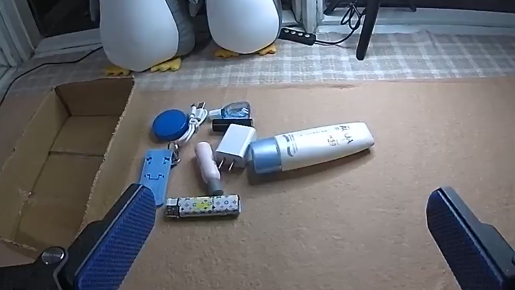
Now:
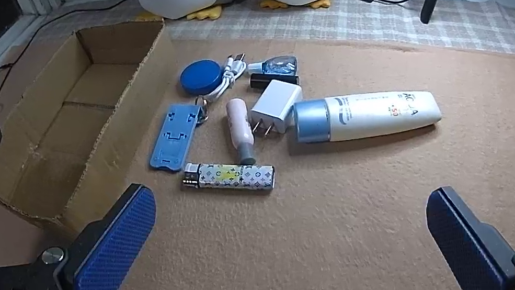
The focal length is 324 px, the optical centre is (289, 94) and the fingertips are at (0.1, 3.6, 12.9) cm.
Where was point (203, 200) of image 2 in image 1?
[184, 227]
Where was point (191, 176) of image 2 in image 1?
[172, 208]
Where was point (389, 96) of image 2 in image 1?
[328, 129]
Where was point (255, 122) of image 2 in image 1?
[220, 160]
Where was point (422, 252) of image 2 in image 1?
[365, 251]
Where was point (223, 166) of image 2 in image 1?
[197, 198]
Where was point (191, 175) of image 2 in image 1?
[172, 208]
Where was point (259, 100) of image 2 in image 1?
[221, 142]
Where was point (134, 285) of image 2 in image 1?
out of view
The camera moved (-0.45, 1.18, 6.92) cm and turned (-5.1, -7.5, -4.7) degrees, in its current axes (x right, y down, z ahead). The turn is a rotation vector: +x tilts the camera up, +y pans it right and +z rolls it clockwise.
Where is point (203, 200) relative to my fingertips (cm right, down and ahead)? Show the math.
In image 1: (184, 227)
Lens distortion: too large to triangulate
Estimated depth ~ 26.7 cm
Right of the camera ~ -7.6 cm
Down from the camera ~ 9.4 cm
Offset = (right, down, depth) - fingertips = (-7.6, 9.4, 26.7) - (0.1, 3.6, 12.9) = (-7.7, 5.8, 13.8) cm
Is that point where the fingertips would close? no
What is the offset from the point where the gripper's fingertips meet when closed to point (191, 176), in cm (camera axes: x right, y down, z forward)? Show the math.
In image 1: (172, 208)
Lens distortion: too large to triangulate
Estimated depth ~ 27.4 cm
Right of the camera ~ -8.8 cm
Down from the camera ~ 7.3 cm
Offset = (right, down, depth) - fingertips = (-8.8, 7.3, 27.4) - (0.1, 3.6, 12.9) = (-8.9, 3.7, 14.5) cm
Is that point where the fingertips would close? no
